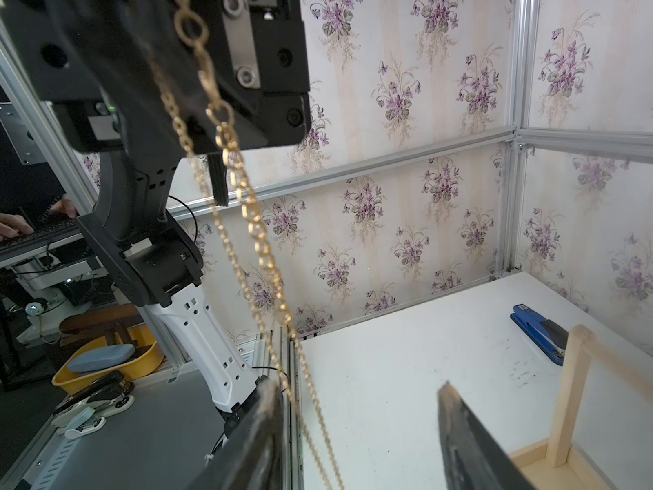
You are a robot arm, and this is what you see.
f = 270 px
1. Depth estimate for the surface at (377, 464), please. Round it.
Approximately 46 cm.
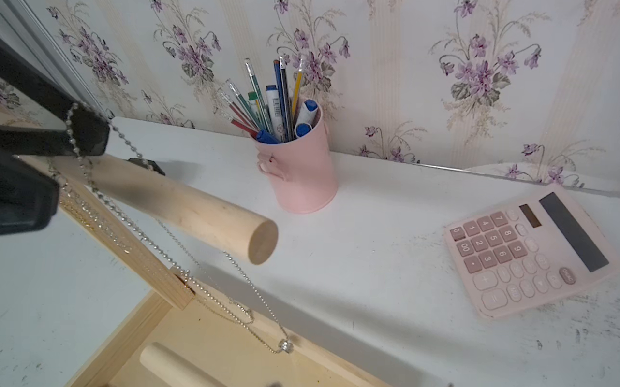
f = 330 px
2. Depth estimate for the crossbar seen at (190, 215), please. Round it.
Approximately 14 cm.
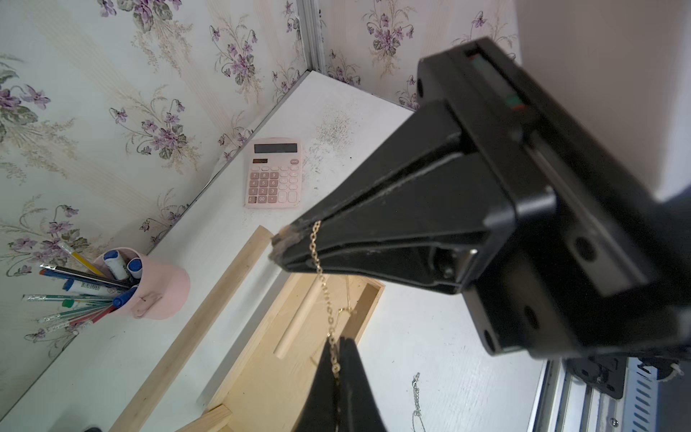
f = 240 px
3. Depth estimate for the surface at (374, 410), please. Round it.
Approximately 6 cm.
